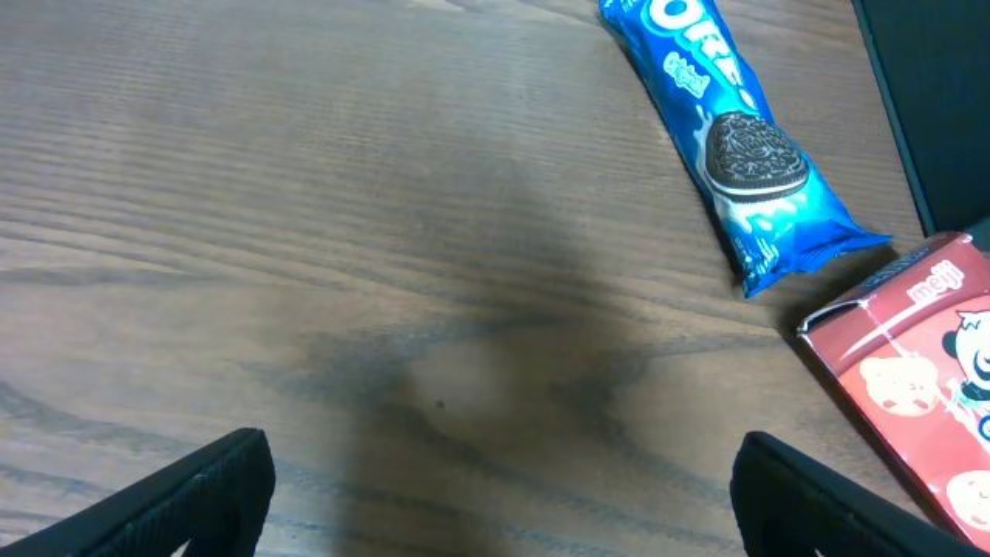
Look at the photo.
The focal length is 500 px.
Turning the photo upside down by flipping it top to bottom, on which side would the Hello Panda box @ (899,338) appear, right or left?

right

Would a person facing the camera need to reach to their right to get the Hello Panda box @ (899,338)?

no

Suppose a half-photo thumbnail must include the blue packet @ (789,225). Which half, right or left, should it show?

right

